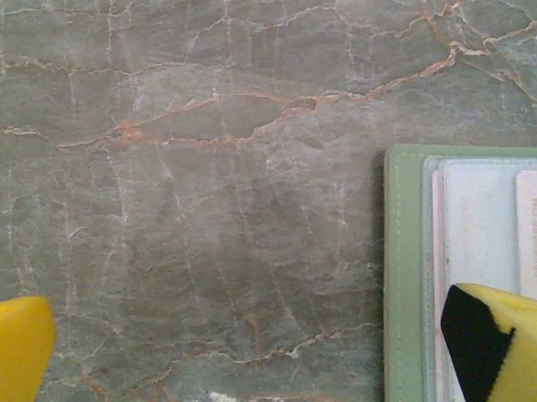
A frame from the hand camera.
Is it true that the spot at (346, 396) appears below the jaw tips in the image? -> yes
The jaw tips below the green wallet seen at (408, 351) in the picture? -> no
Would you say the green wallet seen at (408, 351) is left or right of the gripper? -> right
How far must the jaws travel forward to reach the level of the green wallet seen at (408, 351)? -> 2.4 centimeters
